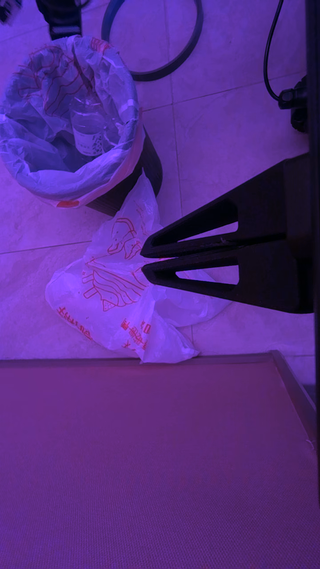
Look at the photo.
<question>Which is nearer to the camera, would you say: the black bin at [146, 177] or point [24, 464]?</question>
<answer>That's point [24, 464].</answer>
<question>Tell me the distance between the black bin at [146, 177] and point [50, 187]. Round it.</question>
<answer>I'd say 0.22m.</answer>
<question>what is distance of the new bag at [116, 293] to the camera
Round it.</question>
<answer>The camera is 0.66m from the new bag at [116, 293].</answer>
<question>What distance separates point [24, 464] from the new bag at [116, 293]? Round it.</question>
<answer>My estimate is 0.38m.</answer>
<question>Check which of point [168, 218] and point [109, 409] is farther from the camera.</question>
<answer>Point [168, 218] is further.</answer>
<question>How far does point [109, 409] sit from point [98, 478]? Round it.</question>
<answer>Roughly 0.15m in a straight line.</answer>
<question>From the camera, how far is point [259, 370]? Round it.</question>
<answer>It's 0.55m away.</answer>
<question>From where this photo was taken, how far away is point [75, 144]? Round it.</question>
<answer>Approximately 0.58m.</answer>
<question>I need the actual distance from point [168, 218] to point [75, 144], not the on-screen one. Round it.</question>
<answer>It comes to 0.25m.</answer>
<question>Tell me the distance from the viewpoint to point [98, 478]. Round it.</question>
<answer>Somewhere near 0.30m.</answer>
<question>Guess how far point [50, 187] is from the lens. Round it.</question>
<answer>Looks like 0.45m.</answer>
